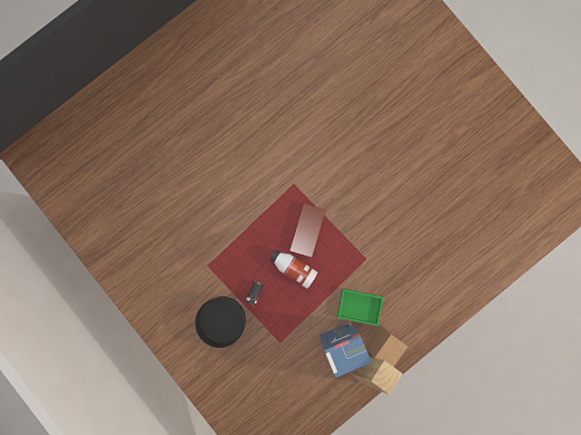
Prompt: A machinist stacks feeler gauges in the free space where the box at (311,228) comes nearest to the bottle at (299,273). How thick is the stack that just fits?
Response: About 7 millimetres

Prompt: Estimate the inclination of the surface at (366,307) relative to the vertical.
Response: About 90 deg

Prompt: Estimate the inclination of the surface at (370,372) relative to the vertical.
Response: About 0 deg

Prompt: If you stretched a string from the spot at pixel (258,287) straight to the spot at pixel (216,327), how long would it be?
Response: About 140 millimetres

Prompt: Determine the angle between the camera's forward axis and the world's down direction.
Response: About 3 deg

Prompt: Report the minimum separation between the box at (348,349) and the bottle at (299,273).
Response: About 114 millimetres

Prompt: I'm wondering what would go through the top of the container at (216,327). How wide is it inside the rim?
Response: About 111 millimetres

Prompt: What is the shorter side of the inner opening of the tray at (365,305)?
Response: About 59 millimetres

